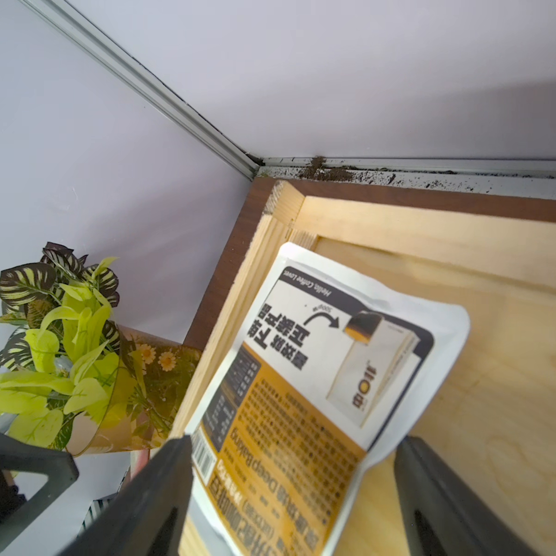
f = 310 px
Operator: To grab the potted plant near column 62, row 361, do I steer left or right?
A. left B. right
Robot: A. left
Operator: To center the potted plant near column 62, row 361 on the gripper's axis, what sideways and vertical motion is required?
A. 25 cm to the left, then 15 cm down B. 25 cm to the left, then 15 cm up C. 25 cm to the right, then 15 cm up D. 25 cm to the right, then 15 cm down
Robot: A. 25 cm to the left, then 15 cm down
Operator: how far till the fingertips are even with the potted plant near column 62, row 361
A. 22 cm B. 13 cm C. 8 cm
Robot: A. 22 cm
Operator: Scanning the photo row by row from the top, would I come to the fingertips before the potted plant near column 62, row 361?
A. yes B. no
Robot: B. no
